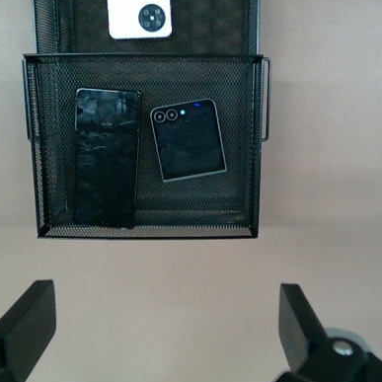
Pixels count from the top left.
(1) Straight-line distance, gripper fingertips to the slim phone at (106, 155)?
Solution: The slim phone at (106, 155) is 27.9 centimeters away.
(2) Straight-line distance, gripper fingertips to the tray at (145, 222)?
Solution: The tray at (145, 222) is 28.9 centimeters away.
